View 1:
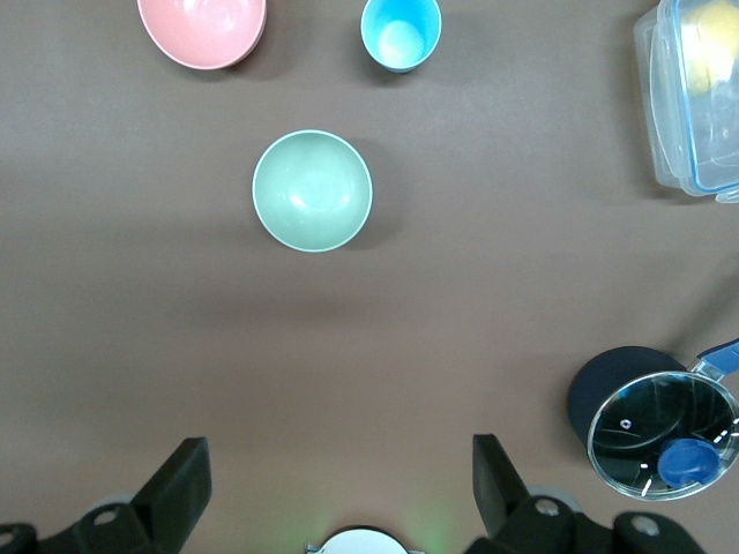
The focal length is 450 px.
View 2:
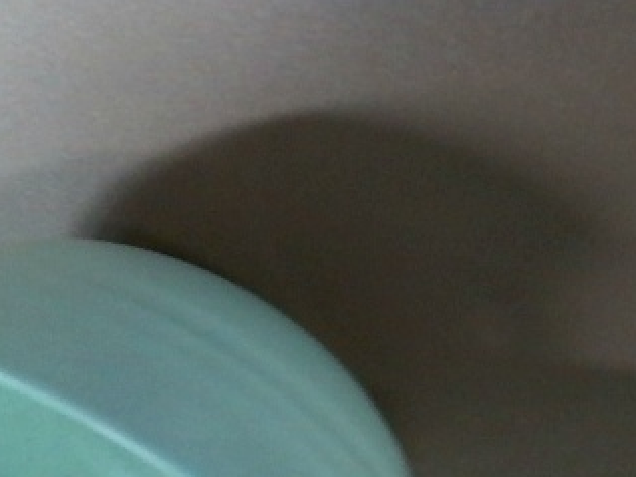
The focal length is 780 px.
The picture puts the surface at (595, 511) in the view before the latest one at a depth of 64.5 cm.
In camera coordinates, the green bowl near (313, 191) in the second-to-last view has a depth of 54.4 cm.
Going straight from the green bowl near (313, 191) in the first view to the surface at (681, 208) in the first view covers 44.2 cm.
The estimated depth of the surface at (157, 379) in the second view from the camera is 10.9 cm.
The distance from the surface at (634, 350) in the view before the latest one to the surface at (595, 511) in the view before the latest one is 25.9 cm.
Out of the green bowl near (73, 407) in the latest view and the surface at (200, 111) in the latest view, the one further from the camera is the surface at (200, 111) in the latest view.
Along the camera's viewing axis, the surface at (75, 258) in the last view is 13.0 cm out.
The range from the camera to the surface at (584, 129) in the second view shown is 11.1 cm.
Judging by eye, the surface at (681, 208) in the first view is 52.8 cm from the camera.
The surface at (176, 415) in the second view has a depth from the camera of 10.6 cm.
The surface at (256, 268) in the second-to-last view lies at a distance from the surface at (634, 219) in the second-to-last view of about 47.3 cm.
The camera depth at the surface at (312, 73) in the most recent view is 12.5 cm.
